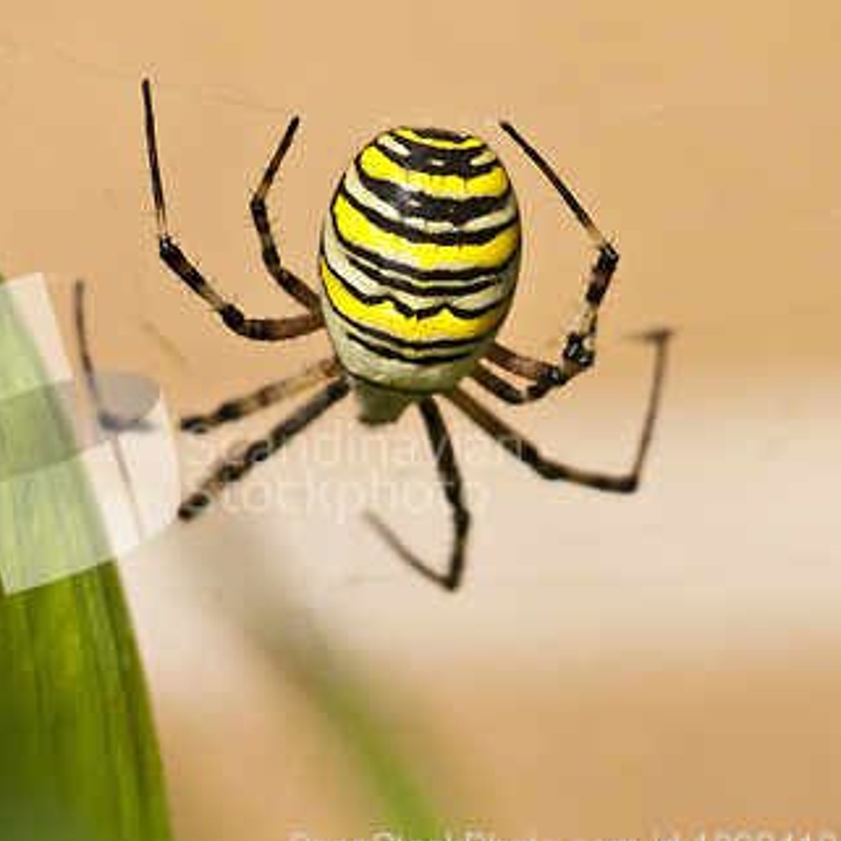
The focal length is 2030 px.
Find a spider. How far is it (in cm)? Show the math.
Pixel: (410, 313)
Endpoints: (153, 192), (651, 423)
Size in pixels = √((651 - 153)² + (423 - 192)²) = 549 px
Real size ≈ 2.3 cm
Distance = focal length × real size / size in pixels = 2030 × 2.3 / 549 = 8.5 cm
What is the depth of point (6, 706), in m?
0.06
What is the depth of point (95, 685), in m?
0.06
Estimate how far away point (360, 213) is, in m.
0.08
